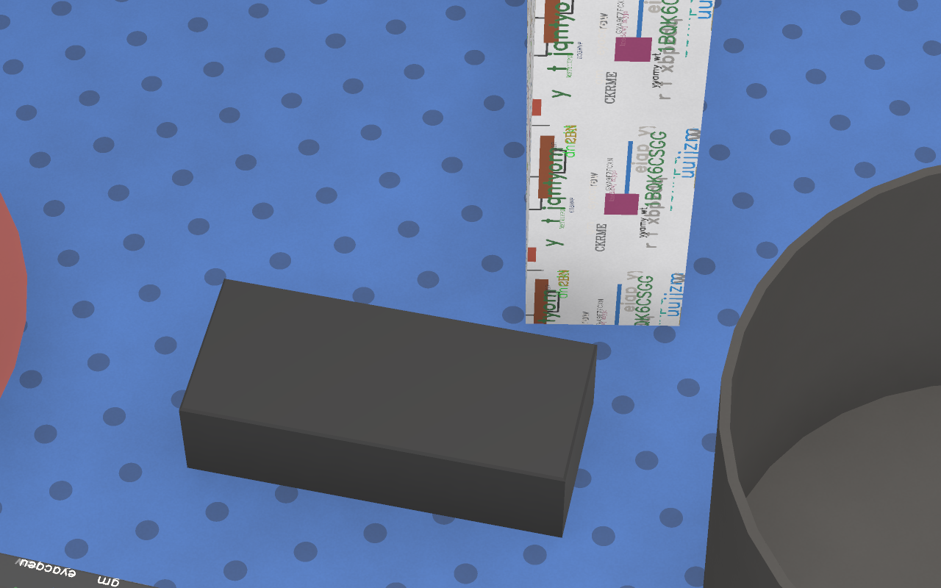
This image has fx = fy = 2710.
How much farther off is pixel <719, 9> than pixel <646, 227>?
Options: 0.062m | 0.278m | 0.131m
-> 0.131m
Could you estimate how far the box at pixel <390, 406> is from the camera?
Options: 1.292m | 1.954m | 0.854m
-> 0.854m
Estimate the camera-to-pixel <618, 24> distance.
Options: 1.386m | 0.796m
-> 0.796m
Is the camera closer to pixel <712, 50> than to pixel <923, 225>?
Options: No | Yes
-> No
